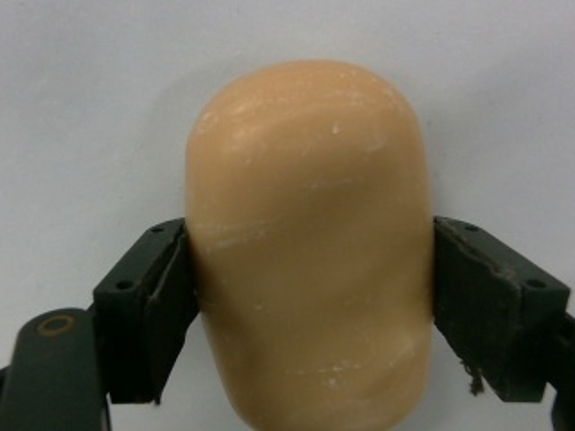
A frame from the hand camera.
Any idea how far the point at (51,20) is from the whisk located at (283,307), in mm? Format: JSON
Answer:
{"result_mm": null}
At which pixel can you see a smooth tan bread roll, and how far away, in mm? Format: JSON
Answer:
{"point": [311, 243], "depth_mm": 79}
